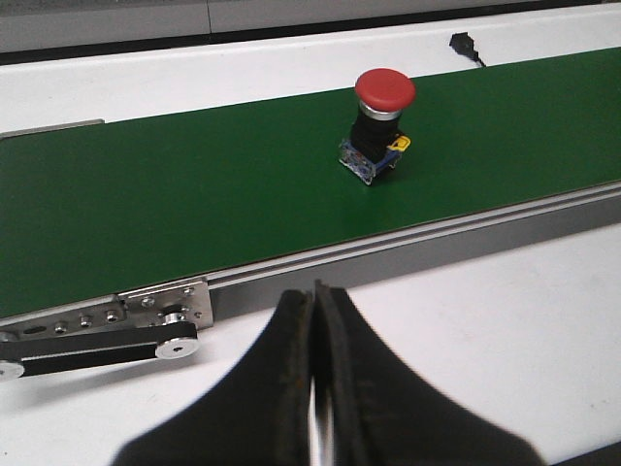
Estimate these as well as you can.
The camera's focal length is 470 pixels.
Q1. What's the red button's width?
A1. 1.4 inches wide.

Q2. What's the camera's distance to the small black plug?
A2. I'd say 22.2 inches.

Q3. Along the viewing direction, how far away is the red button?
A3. The depth is 11.1 inches.

